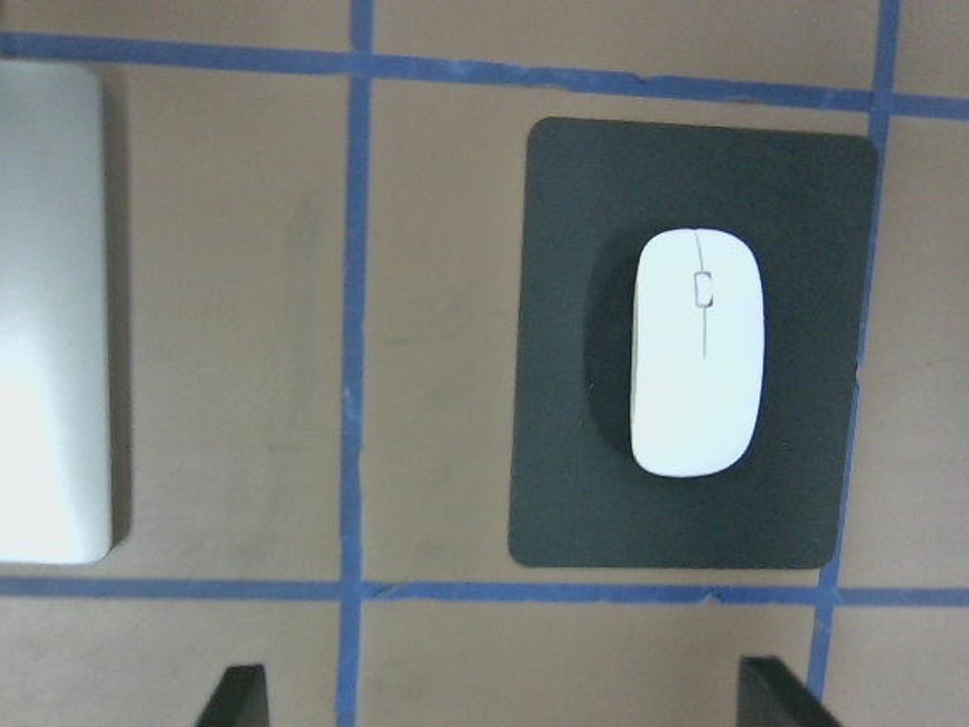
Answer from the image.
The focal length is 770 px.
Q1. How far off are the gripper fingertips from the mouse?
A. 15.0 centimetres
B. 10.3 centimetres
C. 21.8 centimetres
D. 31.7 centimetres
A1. C.

